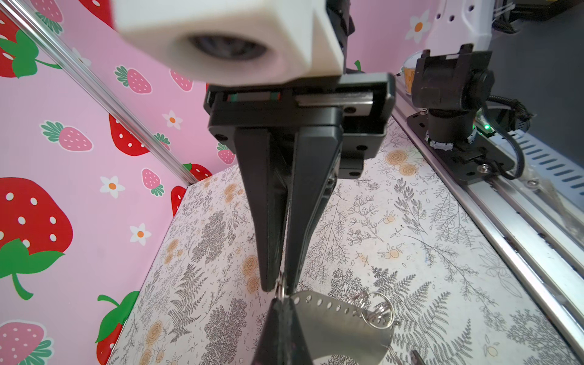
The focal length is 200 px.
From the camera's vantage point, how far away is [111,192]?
57.4 centimetres

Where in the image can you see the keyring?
[392, 313]

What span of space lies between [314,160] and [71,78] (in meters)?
0.82

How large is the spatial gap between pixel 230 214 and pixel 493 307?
503 mm

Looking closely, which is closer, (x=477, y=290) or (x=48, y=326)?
(x=477, y=290)

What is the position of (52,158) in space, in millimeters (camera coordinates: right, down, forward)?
(-546, -75, 482)

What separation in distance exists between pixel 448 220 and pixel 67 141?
836 mm

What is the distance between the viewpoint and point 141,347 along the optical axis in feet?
1.35

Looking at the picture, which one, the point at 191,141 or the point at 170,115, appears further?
the point at 191,141

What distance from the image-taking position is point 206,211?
61.7 cm

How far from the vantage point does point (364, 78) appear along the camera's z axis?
9.6cm

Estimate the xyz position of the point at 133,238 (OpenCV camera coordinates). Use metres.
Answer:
(-0.433, 0.127, 0.591)

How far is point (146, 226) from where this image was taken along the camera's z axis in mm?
634

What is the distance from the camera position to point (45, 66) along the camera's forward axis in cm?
52.5

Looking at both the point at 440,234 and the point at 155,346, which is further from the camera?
the point at 155,346

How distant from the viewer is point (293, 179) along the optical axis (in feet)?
0.32

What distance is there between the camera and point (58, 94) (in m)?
0.53

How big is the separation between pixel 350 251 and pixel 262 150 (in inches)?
11.21
